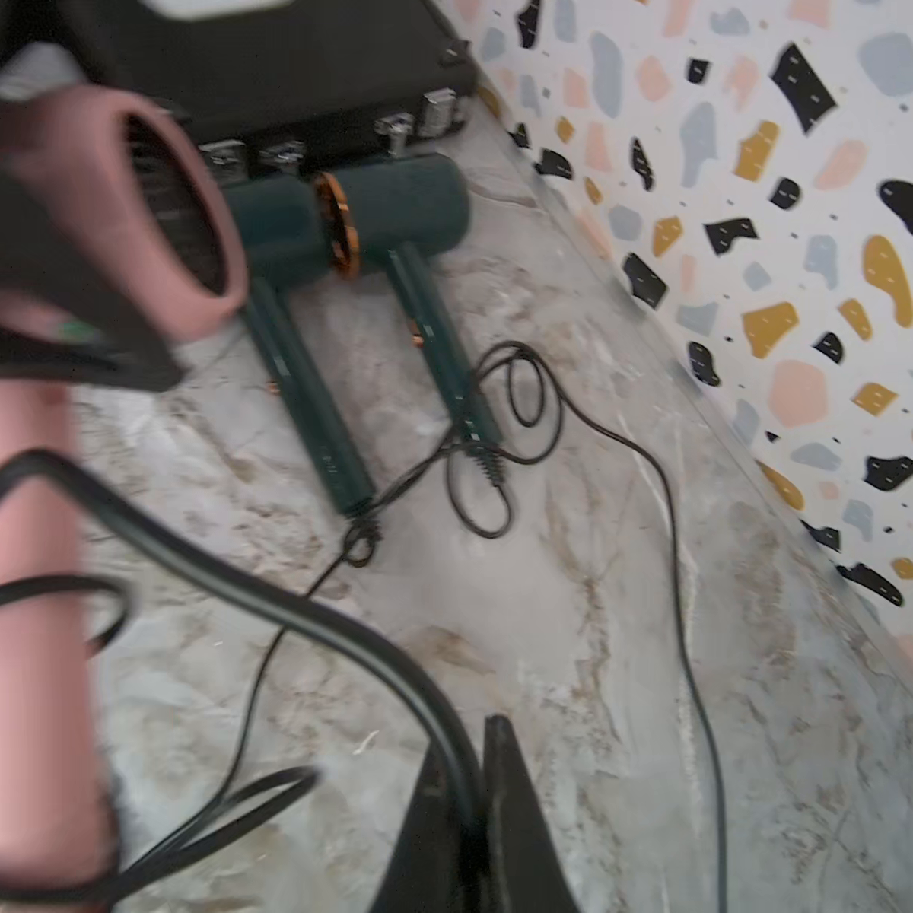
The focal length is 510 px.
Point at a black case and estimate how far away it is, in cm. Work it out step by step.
Pixel: (303, 71)
Edges: (136, 91), (474, 91)
Span in pixels = 474 − 136 = 338 px
True span ≈ 27.2 cm
Depth = focal length × true span ÷ span in pixels = 510 × 27.2 ÷ 338 = 41.0 cm
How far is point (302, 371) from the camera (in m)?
0.354
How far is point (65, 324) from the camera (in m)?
0.139
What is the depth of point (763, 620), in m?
0.442
